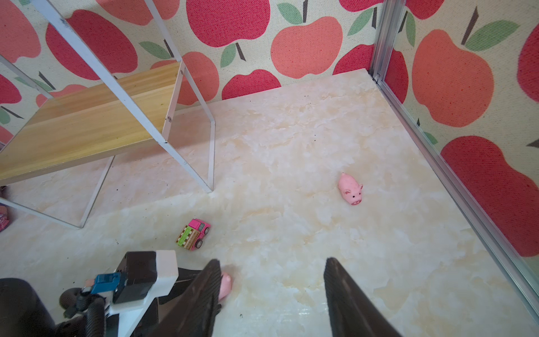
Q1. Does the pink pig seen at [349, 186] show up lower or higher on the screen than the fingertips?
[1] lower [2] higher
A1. 2

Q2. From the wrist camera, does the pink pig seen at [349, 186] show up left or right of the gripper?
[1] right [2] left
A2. 1

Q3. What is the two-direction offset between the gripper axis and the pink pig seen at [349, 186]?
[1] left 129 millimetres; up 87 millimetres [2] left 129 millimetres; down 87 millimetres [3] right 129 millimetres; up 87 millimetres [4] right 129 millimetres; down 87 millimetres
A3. 4

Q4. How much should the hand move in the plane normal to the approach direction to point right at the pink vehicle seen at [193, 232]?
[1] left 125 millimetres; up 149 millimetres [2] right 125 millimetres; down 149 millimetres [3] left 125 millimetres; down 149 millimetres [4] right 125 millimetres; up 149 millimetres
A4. 3

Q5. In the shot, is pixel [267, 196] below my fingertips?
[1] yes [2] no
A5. 2

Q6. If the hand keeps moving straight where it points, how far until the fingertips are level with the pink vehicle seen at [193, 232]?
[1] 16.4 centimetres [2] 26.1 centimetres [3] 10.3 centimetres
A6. 1

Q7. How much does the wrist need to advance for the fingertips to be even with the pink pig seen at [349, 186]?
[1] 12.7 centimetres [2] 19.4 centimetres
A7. 2

